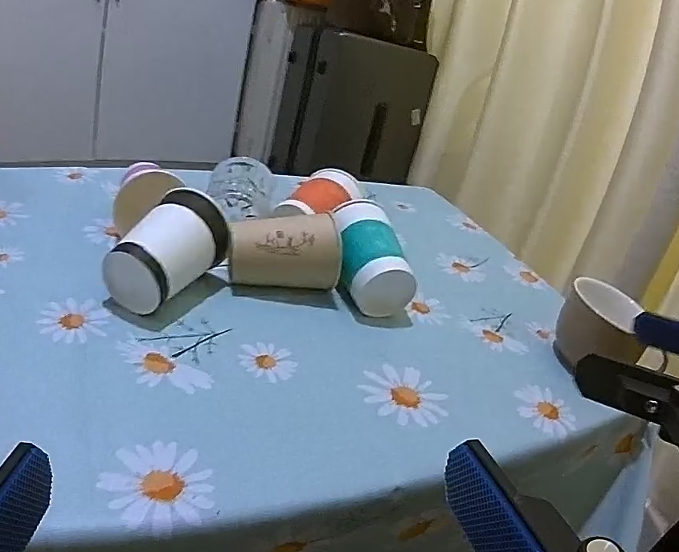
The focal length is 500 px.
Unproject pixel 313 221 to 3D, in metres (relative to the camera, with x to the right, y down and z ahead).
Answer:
(-0.021, -0.046, 0.415)

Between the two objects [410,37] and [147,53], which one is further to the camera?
[147,53]

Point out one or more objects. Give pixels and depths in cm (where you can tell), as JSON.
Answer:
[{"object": "orange cup", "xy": [322, 194], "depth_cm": 49.4}, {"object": "pink-rimmed cup", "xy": [141, 190], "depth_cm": 40.4}, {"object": "teal cup", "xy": [374, 259], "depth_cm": 41.3}, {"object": "daisy tablecloth", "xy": [169, 407], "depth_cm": 27.9}, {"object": "clear glass", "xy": [243, 182]}, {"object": "brown cup", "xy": [286, 251], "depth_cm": 39.8}]

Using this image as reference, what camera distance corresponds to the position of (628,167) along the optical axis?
88.9cm

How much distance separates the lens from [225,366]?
0.327 meters

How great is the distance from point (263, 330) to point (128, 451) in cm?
15.3

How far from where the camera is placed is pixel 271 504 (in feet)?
0.789

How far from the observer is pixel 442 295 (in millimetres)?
504

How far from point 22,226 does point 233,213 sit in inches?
8.32

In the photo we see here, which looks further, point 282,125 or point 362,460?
point 282,125

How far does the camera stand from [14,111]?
1.343m

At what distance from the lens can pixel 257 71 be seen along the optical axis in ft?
5.291

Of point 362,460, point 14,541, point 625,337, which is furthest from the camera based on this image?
point 625,337

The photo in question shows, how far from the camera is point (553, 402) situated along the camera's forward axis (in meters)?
0.393

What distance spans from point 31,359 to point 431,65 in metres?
1.377

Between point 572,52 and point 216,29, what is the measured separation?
113.6 centimetres

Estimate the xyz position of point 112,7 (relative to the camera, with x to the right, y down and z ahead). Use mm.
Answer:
(-695, -898, 1326)

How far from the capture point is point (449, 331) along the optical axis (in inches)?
17.58
